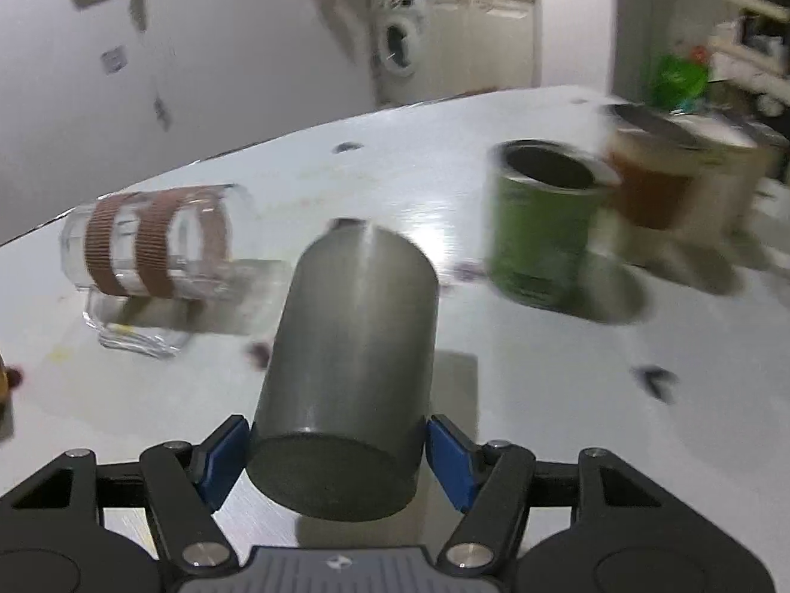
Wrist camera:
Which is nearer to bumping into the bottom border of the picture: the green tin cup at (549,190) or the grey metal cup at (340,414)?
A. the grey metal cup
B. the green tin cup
A
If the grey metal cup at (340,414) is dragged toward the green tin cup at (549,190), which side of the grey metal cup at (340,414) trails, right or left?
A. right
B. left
B
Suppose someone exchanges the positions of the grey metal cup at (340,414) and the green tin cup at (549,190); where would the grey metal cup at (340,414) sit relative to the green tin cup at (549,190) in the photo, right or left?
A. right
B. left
A
